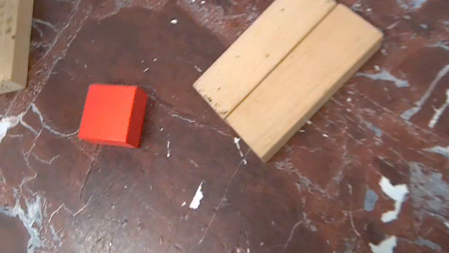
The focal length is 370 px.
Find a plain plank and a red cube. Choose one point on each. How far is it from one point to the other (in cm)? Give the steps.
Plain plank: pixel (289, 19), depth ≈ 18.1 cm
Red cube: pixel (114, 107), depth ≈ 20.0 cm
Gap in the image plane ≈ 9.8 cm
Depth gap = 20.0 - 18.1 = 1.9 cm
Straight-line distance = sqrt(gap in the image plane^2 + depth gap^2) = sqrt(9.8^2 + 1.9^2) = 10.0 cm
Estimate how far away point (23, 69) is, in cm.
24.8
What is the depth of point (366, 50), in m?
0.165
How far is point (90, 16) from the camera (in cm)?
24.7
